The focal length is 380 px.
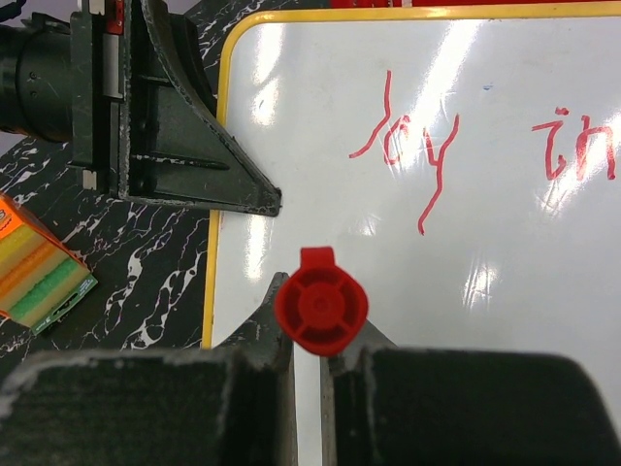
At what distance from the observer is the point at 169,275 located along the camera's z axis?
0.361 m

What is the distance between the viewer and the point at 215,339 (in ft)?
0.758

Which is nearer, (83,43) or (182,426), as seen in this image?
(182,426)

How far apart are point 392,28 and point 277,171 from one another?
0.304 ft

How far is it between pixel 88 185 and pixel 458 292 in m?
0.192

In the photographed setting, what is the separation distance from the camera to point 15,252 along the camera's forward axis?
330 millimetres

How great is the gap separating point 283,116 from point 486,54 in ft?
0.343

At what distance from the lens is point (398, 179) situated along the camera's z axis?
0.195 metres

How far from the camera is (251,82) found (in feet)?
0.689

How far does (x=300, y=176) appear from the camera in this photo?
0.208 metres

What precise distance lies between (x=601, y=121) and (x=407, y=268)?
0.359 feet

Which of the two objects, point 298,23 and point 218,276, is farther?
point 218,276

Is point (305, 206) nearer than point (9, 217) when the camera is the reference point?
Yes

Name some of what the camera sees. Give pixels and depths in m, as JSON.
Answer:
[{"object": "marker", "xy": [320, 304], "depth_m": 0.064}]

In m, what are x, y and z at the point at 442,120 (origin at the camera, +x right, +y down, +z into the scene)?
(0.063, -0.057, 0.186)

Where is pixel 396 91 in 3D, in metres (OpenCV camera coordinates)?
(0.041, -0.073, 0.191)

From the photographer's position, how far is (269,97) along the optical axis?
0.208m

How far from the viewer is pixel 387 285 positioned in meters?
0.200
